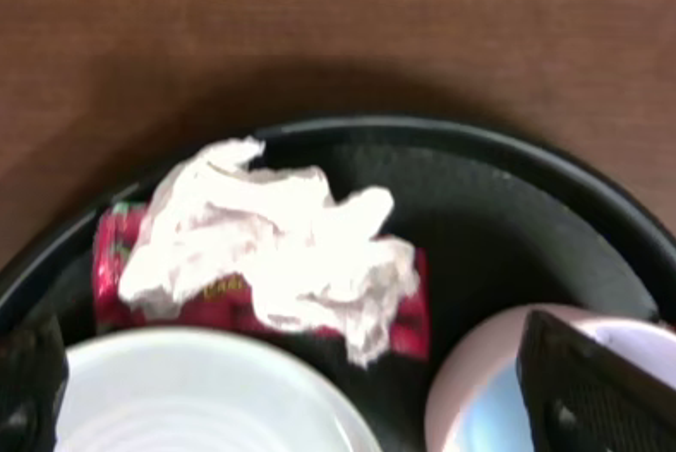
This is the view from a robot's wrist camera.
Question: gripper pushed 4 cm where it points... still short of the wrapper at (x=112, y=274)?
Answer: yes

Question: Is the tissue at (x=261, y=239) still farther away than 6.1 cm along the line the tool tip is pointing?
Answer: yes

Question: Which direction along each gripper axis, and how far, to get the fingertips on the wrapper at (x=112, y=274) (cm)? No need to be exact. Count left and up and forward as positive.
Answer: 7, -6, 10

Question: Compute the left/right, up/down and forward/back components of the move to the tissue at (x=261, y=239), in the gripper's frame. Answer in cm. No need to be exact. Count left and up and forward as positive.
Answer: 1, -5, 10

